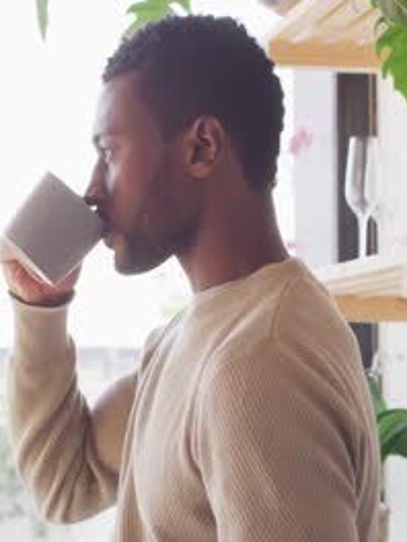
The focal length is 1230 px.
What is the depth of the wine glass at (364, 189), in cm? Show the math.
Edges: (360, 135), (360, 258)
Actual span ~ 19.2 cm
Apparent span = 258 - 135 = 123 px
Distance from the camera = focal length * actual span / apparent span = 1230 * 19.2 / 123 = 192.0 cm
